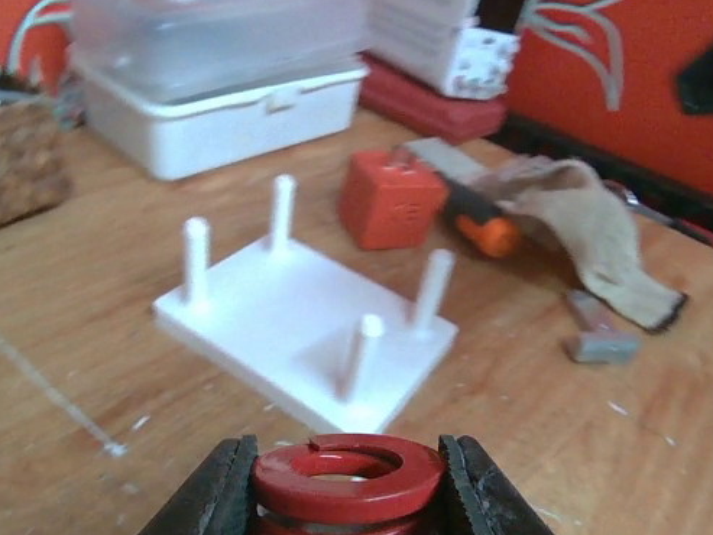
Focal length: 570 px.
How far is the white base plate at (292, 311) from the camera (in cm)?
34.0
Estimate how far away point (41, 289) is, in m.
0.365
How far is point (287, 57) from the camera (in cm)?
51.9
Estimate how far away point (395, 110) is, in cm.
67.5
